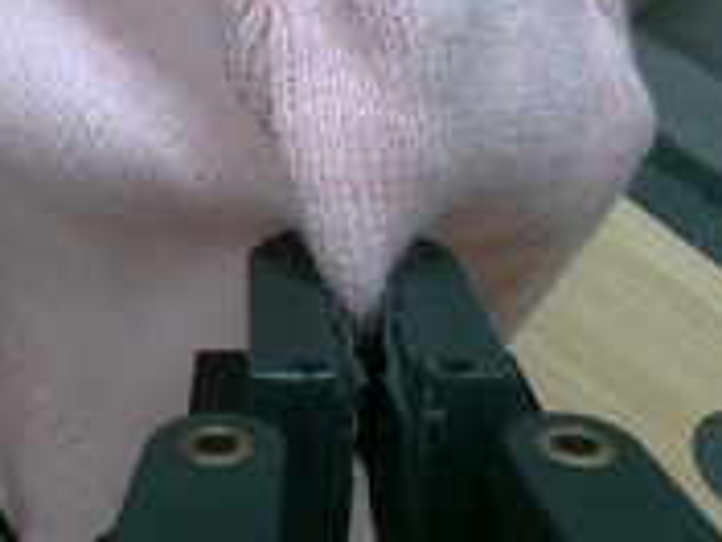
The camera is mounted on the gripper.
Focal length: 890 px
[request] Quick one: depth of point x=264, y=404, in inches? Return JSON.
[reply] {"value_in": 3.1}
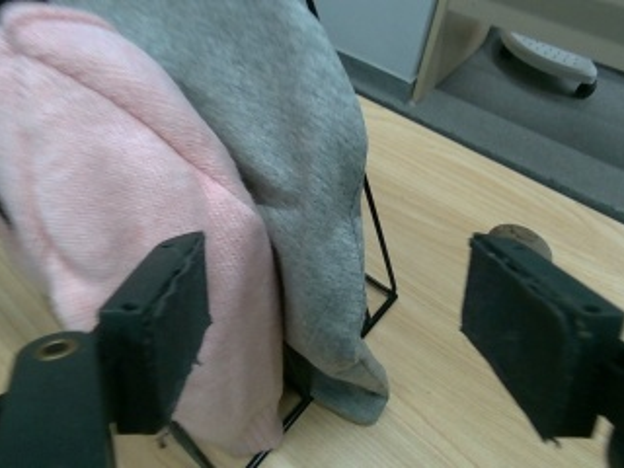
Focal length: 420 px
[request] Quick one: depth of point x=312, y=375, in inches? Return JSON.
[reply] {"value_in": 9.5}
